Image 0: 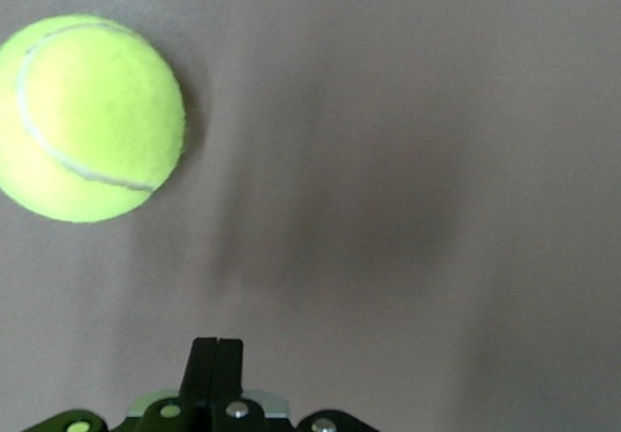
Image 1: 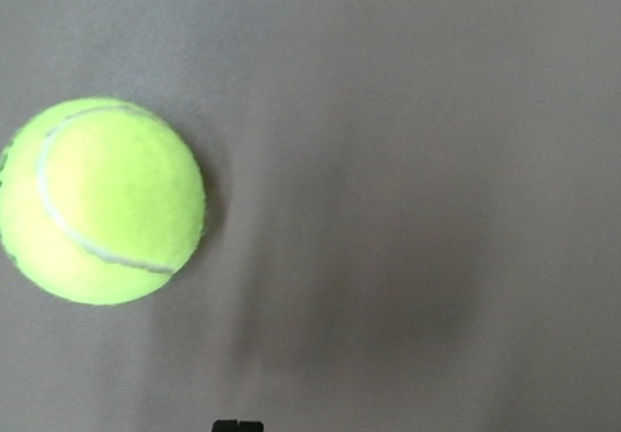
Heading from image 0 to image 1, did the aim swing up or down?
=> Up
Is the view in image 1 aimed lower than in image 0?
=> No
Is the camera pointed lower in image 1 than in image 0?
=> No
